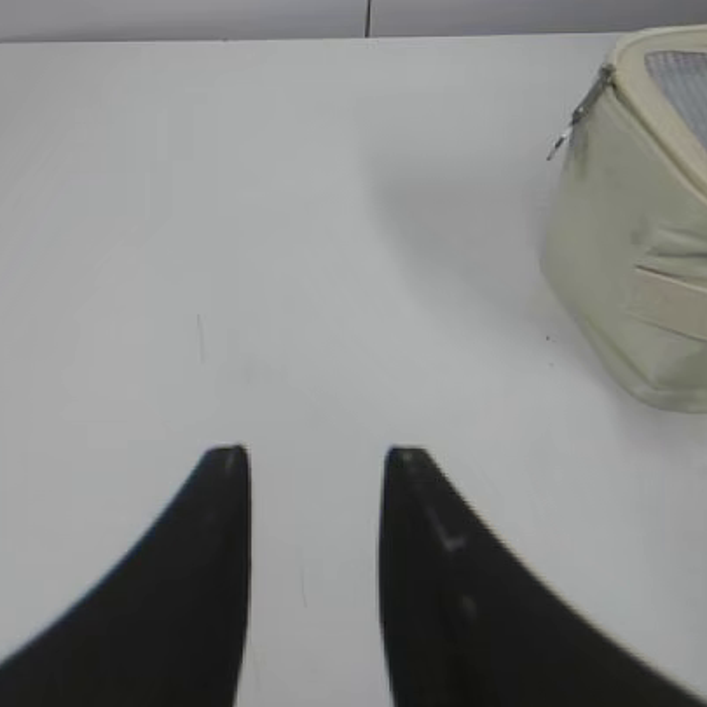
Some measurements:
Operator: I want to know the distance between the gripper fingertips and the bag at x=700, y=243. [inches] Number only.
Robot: 12.1
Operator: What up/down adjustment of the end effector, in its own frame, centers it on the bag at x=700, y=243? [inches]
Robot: down: 1.8
